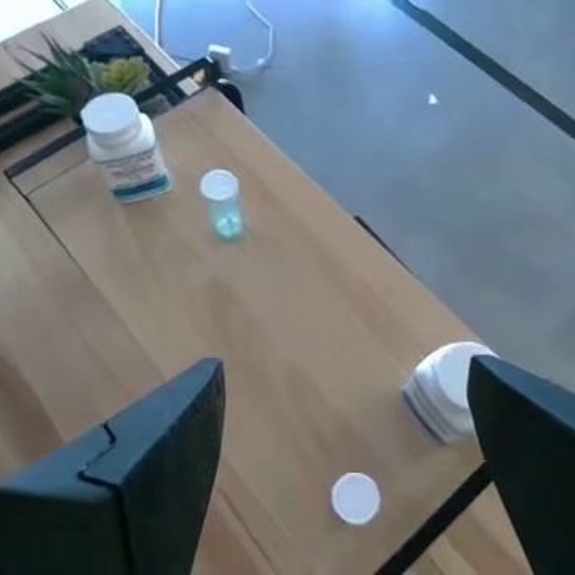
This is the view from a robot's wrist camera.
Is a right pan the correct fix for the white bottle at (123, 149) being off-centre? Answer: no
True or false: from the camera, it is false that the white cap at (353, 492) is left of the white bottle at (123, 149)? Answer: true
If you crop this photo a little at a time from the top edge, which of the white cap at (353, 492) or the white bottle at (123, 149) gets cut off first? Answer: the white bottle
